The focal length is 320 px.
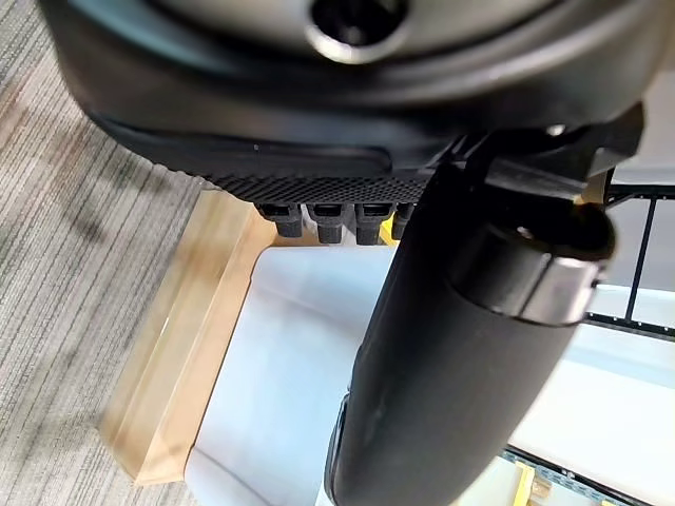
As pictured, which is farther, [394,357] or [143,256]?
[143,256]

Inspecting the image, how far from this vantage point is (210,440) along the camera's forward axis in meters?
0.54

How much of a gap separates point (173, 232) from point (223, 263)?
143mm

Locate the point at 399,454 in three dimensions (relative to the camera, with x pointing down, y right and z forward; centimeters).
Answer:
(5.7, 1.4, 9.6)

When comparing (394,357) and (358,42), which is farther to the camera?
(394,357)

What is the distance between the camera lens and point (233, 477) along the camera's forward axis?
491 millimetres

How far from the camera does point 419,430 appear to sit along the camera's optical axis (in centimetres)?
8.9

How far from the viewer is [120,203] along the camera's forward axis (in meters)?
0.54

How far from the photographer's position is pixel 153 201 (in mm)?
584

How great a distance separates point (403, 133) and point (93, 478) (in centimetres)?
83.0

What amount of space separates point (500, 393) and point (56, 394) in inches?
27.63

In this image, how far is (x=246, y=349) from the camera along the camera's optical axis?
559 millimetres

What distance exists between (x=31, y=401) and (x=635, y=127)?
0.74 m

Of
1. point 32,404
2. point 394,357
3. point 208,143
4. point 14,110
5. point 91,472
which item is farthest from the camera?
point 91,472

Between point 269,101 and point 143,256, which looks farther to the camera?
point 143,256

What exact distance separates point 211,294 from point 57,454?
1.211ft

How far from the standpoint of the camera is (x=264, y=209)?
0.460ft

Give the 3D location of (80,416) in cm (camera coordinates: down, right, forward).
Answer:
(26.2, -47.2, 54.9)

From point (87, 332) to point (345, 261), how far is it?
45.6 centimetres

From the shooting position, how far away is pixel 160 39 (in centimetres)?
4.6

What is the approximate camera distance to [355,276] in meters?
0.46

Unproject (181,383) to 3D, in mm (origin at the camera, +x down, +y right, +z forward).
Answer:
(197, -287, 536)

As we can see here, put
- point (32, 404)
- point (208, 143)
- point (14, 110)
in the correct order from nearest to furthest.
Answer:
point (208, 143)
point (14, 110)
point (32, 404)
